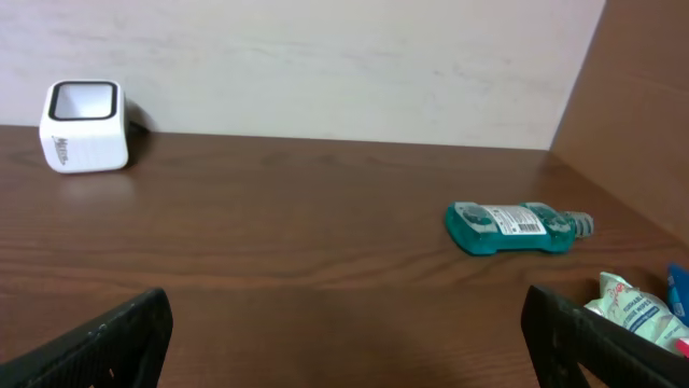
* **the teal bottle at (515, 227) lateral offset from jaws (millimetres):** right 196
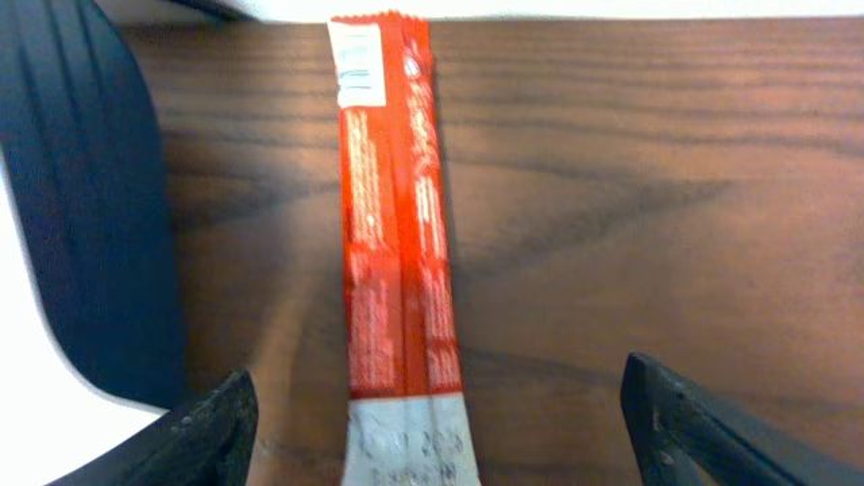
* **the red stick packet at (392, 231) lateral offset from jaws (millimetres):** left 10
